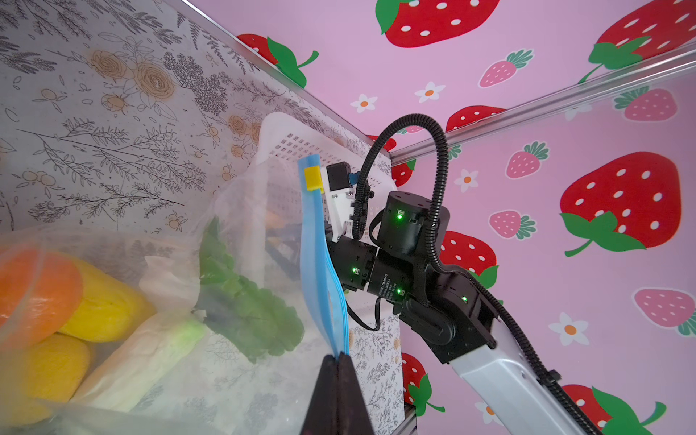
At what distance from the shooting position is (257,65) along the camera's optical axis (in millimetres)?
432

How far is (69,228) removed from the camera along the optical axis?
232mm

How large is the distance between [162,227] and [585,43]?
2.471ft

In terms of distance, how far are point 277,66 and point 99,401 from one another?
509 millimetres

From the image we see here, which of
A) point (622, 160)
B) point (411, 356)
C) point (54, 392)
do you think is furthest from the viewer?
point (411, 356)

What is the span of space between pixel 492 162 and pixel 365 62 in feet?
1.405

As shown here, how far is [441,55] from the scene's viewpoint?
0.465 meters

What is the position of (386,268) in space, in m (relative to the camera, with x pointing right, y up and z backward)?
(0.059, -0.046, -0.296)

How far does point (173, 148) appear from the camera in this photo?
30.7cm

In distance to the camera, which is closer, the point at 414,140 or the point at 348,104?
the point at 348,104

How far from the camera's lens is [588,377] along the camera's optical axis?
502 mm

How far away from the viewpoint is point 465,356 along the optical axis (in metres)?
0.249

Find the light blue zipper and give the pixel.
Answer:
(319, 263)

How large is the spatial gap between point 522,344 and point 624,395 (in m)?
0.452

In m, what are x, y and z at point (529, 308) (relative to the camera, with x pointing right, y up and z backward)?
(0.454, -0.176, -0.573)

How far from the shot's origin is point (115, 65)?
0.893 feet

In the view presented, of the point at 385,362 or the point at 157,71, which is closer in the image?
the point at 157,71

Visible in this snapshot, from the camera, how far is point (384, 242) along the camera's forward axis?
11.13 inches
